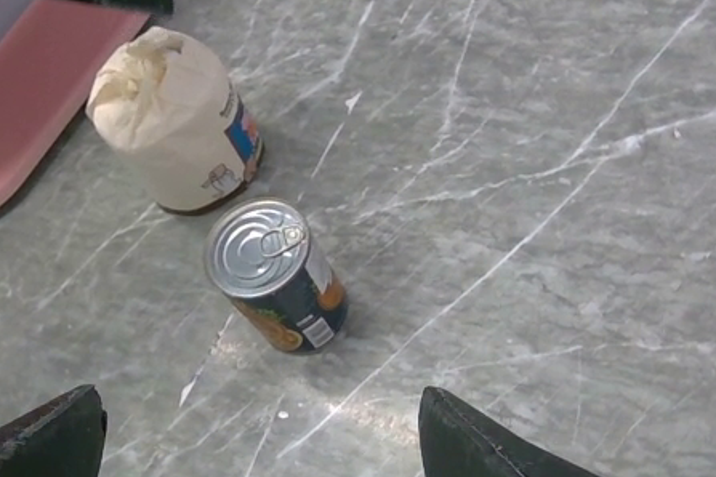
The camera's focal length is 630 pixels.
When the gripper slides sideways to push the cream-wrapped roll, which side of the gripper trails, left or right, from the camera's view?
Right
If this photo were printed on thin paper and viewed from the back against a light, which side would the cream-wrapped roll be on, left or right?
Right
